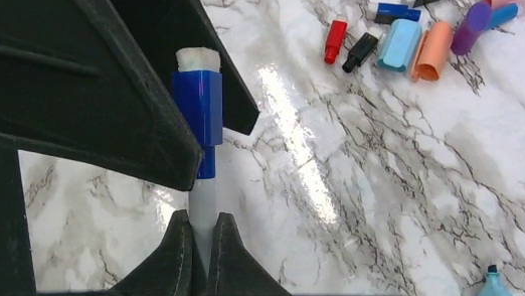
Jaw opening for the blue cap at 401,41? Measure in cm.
2.3
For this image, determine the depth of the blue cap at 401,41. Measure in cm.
29.7
